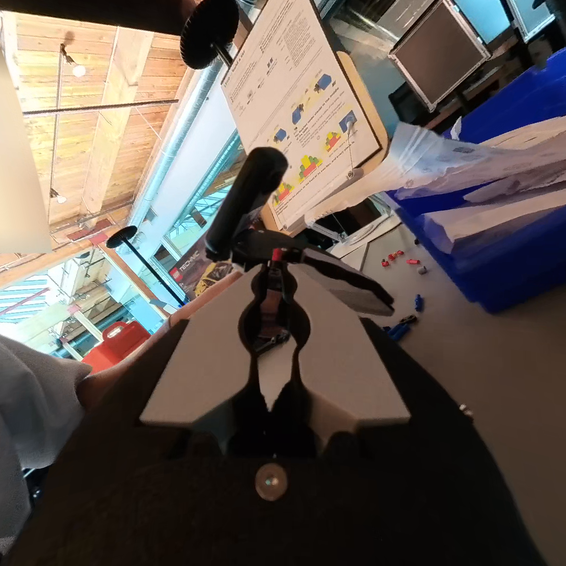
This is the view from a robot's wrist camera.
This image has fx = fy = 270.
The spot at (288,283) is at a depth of thirteen centimetres.
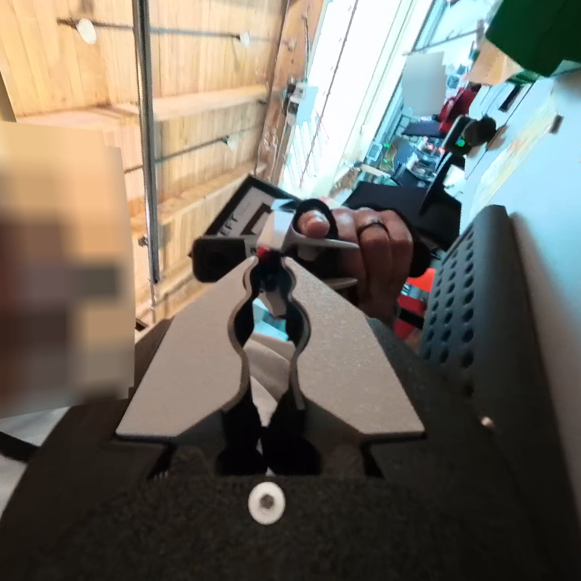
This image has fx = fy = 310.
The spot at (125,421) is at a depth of six centimetres.
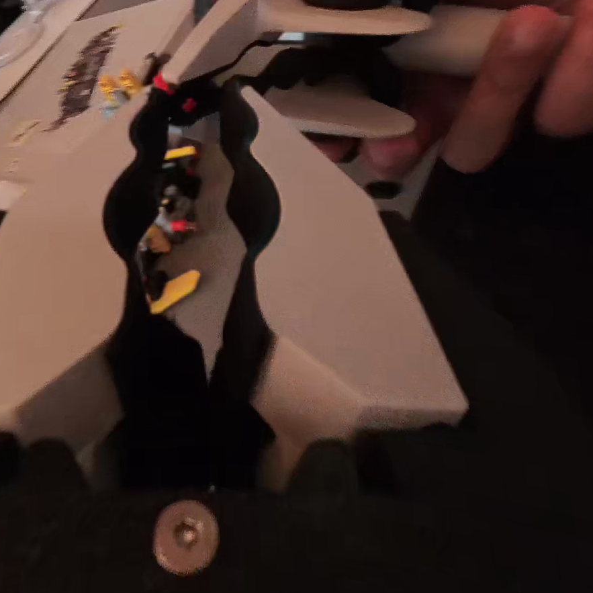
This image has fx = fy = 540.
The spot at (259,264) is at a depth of nine centimetres.
